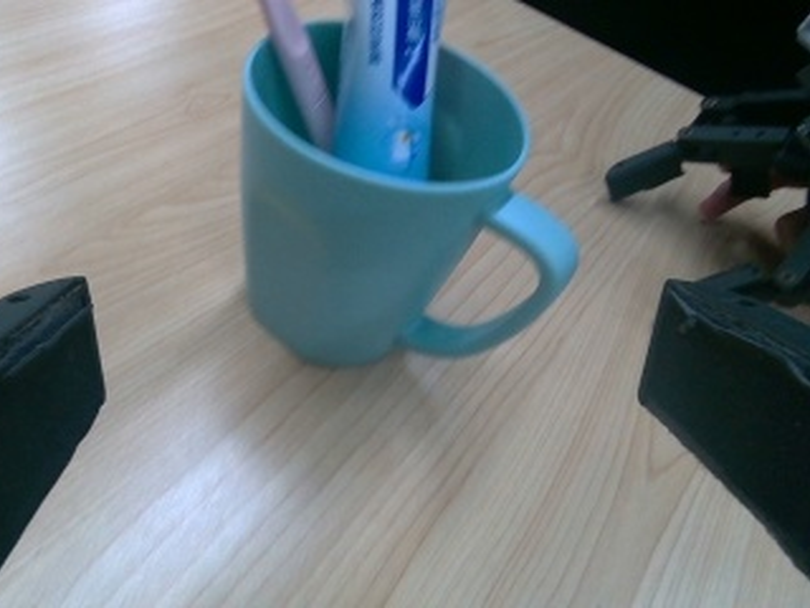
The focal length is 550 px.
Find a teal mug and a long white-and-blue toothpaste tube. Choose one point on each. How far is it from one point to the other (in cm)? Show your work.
Teal mug: pixel (360, 234), depth ≈ 15.4 cm
Long white-and-blue toothpaste tube: pixel (393, 26), depth ≈ 15.4 cm
Difference in the image plane ≈ 5.9 cm
Depth difference = 15.4 - 15.4 = 0.0 cm
Total distance = sqrt(difference in the image plane^2 + depth difference^2) = sqrt(5.9^2 + 0.0^2) = 5.9 cm
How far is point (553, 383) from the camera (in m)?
0.237
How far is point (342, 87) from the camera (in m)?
0.169
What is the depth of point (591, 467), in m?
0.216
